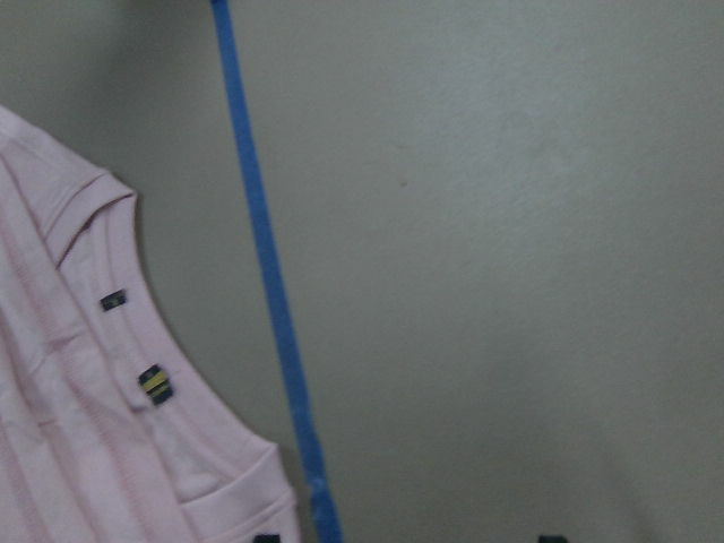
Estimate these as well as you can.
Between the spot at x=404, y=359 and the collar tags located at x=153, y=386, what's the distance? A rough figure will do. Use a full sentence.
From the spot at x=404, y=359 to the collar tags located at x=153, y=386 it is 118 mm.
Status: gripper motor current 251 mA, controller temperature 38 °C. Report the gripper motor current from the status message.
The gripper motor current is 251 mA.
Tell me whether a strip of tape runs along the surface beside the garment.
Yes, it does
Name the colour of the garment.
The garment is pale pink.
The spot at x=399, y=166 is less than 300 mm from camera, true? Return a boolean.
True
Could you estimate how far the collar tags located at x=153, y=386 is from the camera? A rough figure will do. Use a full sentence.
The collar tags located at x=153, y=386 appears at a camera distance of 244 mm.
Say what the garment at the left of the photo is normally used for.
Wearing as clothing
